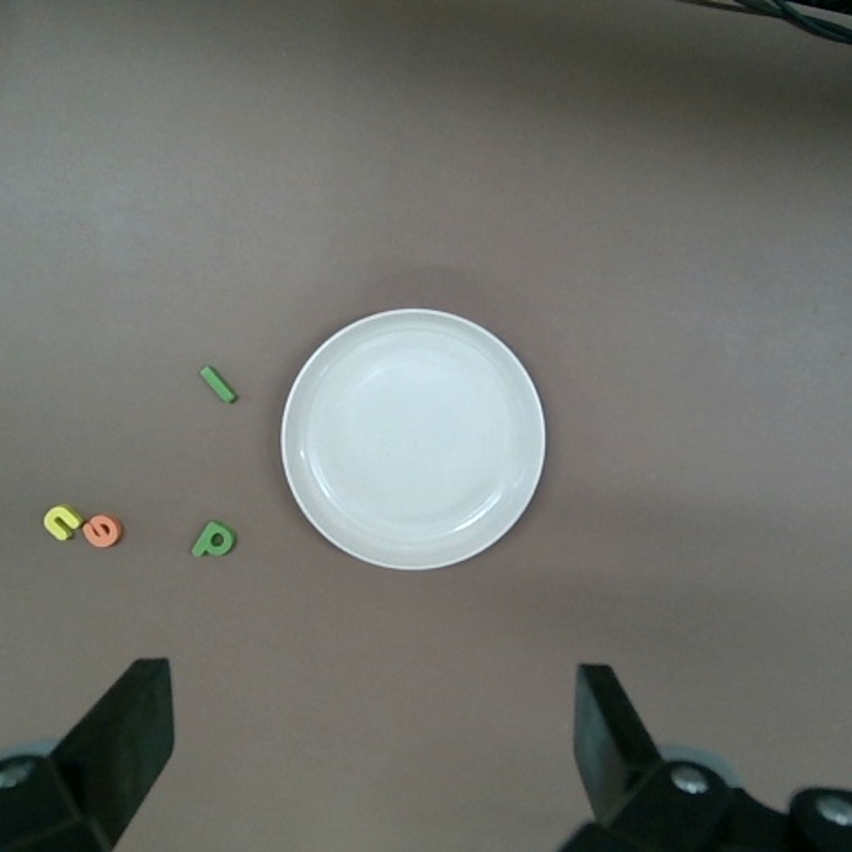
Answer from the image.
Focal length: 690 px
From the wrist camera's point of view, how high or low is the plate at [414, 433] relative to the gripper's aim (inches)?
up by 0.5
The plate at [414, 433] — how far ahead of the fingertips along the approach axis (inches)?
14.9
